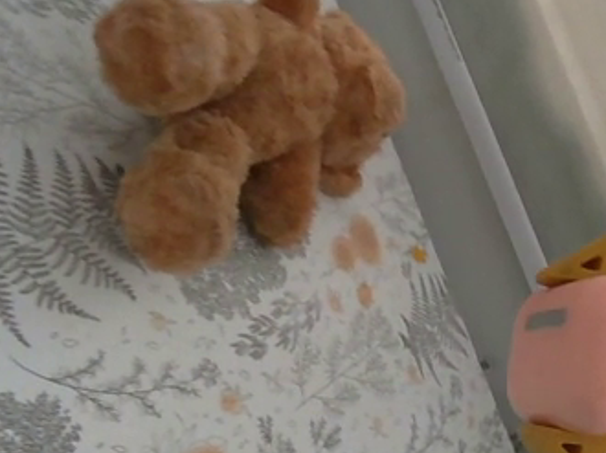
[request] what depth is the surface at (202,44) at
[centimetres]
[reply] ~36.0 centimetres
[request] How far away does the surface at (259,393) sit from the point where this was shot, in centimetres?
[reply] ~45.8 centimetres
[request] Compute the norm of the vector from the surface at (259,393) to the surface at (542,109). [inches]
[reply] ~18.8 inches
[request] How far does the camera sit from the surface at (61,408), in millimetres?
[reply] ~352 millimetres
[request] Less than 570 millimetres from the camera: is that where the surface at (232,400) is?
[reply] Yep
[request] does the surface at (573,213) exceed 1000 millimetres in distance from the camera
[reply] Nope
